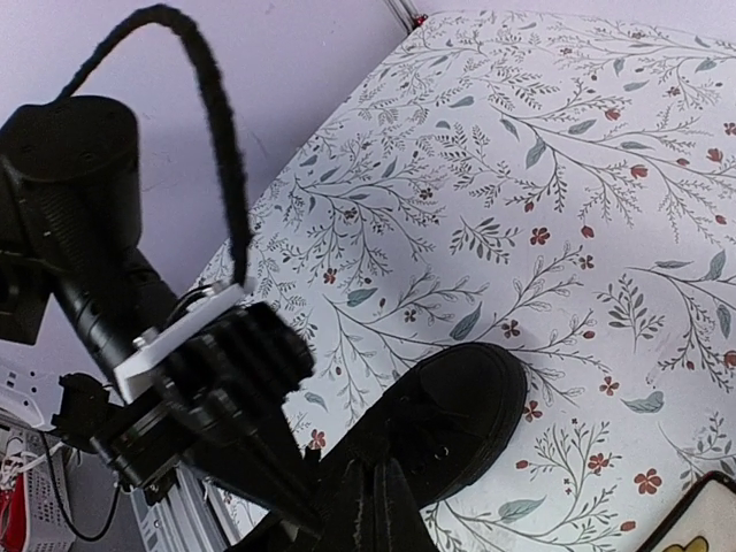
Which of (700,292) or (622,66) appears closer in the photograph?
(700,292)

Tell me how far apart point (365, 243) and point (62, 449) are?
2.544 ft

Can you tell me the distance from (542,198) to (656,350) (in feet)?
0.510

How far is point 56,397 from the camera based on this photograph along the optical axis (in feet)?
1.067

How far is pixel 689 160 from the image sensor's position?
236 mm

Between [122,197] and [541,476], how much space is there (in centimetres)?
27.0

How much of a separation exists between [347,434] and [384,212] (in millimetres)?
223

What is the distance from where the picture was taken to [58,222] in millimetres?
112

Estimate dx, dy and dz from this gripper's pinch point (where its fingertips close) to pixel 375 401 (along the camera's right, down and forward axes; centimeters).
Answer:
(0.3, 4.0, 18.1)

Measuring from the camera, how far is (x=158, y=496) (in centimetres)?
37.6

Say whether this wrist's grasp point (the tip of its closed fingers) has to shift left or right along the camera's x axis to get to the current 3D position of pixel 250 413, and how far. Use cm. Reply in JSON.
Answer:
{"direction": "left", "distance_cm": 2.8}

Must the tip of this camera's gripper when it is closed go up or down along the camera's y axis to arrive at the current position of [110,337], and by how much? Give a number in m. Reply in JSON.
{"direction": "up", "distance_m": 0.024}

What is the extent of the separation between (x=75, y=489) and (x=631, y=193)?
92.6 centimetres

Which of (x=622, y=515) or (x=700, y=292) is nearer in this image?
(x=622, y=515)

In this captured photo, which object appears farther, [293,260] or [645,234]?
[293,260]

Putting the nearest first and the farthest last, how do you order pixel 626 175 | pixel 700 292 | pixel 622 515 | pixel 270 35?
pixel 622 515 → pixel 700 292 → pixel 626 175 → pixel 270 35

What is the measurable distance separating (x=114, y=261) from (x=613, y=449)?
11.29 inches

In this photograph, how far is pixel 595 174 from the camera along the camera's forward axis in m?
0.283

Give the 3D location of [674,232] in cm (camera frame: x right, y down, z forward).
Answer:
(22.2, -3.0, 22.5)

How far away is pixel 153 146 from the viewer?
0.496 metres

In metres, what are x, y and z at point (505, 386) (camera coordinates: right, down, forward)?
(0.080, 0.066, 0.215)

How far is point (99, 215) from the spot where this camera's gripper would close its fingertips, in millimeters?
131

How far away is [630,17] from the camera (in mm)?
323

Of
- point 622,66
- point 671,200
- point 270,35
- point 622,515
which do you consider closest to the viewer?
point 622,515

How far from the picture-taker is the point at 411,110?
0.455m

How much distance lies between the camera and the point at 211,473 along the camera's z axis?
129mm

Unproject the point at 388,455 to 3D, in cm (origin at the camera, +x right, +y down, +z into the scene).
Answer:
(1.1, 11.2, 22.4)
